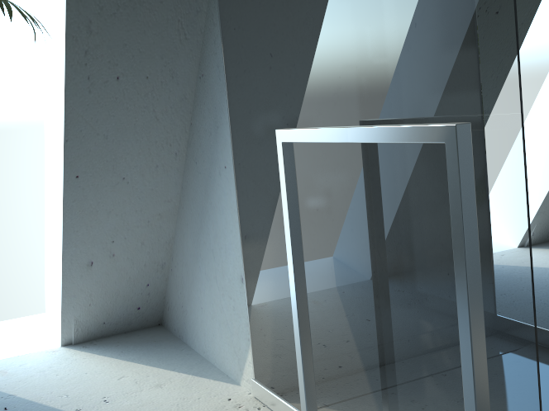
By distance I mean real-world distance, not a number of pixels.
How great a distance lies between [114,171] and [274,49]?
0.93 meters

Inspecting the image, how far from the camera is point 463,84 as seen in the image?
1.27 metres

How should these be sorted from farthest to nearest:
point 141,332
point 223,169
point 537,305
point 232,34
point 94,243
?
point 141,332
point 94,243
point 537,305
point 223,169
point 232,34

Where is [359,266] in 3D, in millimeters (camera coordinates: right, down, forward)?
(193, 139, 1677)

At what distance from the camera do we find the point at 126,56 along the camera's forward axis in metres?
2.28

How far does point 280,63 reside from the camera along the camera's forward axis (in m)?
1.89

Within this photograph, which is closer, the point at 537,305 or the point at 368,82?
the point at 368,82

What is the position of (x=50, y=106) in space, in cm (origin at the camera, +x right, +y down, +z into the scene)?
(-78, -35, 255)

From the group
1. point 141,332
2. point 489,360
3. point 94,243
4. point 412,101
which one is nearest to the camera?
point 489,360

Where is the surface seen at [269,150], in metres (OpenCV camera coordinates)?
(-0.02, -0.15, 2.02)

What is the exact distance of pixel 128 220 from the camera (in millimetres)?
2769

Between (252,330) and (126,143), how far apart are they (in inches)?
30.6

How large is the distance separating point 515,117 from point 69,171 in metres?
1.71

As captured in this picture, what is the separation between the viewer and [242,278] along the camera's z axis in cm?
233

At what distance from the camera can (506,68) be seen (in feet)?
3.85

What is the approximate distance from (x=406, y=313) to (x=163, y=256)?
1.62 meters

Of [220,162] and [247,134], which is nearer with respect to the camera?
[247,134]

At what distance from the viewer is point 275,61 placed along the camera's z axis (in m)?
1.91

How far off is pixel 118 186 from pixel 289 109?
0.98m

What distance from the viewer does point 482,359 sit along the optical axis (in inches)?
46.0

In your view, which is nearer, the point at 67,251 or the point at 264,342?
the point at 264,342

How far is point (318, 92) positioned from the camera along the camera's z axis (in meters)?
1.73

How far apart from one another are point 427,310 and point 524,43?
1.35 meters
